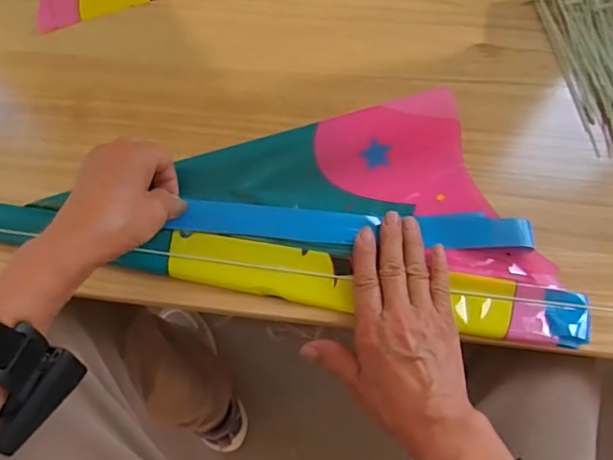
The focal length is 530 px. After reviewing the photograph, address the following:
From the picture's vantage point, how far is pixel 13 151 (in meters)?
0.490

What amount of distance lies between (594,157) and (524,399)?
23.1 centimetres

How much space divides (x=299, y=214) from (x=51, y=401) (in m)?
0.239

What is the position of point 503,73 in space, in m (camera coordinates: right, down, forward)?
(0.193, -0.153, 0.519)

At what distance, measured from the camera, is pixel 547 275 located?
0.433m

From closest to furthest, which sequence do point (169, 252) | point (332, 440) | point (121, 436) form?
point (121, 436), point (169, 252), point (332, 440)

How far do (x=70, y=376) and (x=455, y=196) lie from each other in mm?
338

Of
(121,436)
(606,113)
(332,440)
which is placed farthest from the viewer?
(332,440)

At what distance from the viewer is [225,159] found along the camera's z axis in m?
0.463

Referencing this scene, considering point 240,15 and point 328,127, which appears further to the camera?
point 240,15

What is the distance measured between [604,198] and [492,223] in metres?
0.115

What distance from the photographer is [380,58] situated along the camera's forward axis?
0.529m

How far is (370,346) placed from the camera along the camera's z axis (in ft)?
1.314

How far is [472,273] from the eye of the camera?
444 mm

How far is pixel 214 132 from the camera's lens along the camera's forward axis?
0.501 meters

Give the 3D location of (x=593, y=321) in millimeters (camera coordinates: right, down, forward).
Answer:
(237, 76, 439)

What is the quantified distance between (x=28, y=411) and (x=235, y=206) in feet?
0.722

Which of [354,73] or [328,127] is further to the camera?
[354,73]

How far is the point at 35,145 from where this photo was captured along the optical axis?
0.491m

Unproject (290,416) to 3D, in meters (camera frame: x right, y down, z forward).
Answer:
(-0.026, 0.309, 0.871)

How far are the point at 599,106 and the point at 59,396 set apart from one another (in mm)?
518

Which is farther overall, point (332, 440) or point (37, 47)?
point (332, 440)

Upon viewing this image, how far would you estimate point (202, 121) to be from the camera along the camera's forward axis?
1.652 feet
